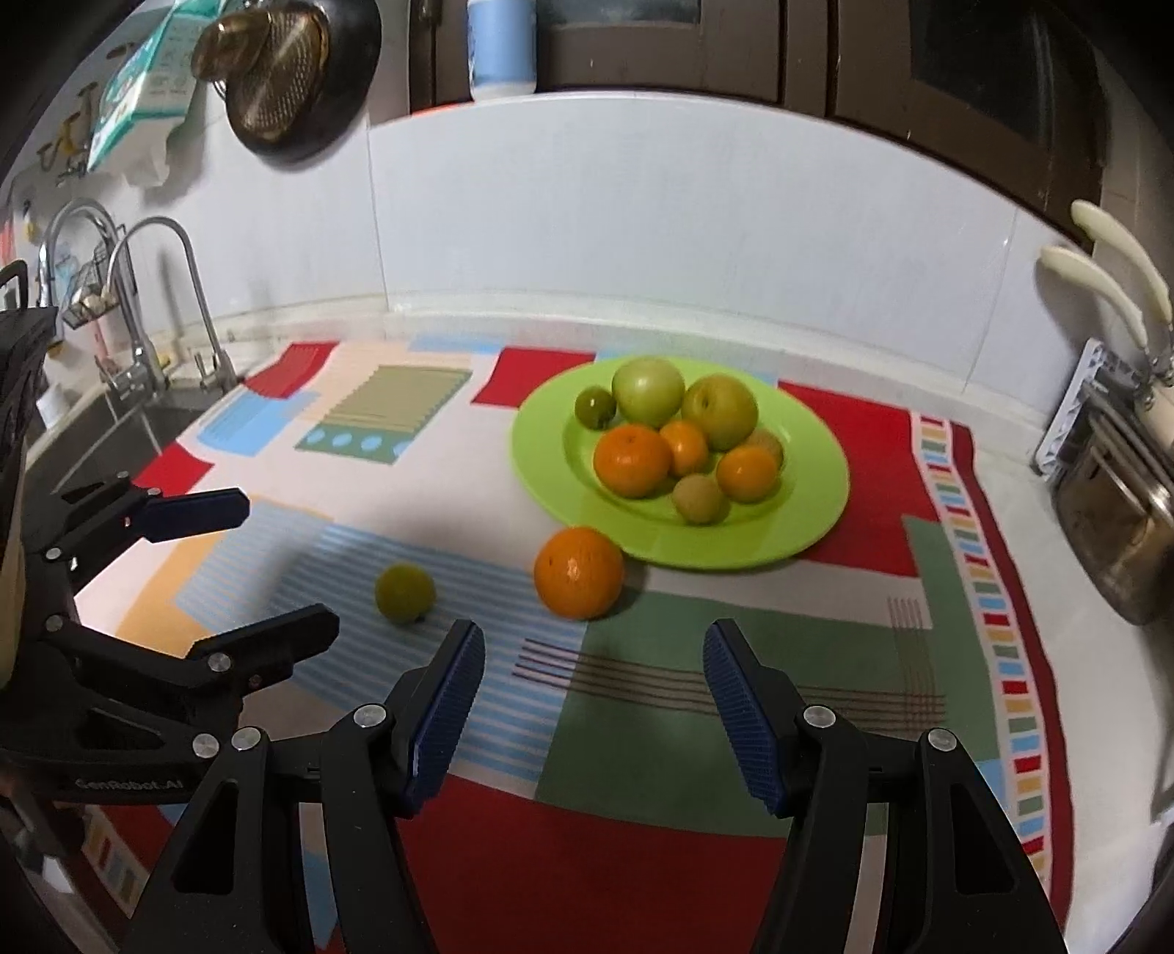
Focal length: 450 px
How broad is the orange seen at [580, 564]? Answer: Approximately 3.9 cm
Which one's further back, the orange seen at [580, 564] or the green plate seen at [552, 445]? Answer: The green plate
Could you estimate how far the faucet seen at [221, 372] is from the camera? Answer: Approximately 38.8 cm
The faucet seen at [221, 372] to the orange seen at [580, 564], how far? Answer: Approximately 51.9 cm
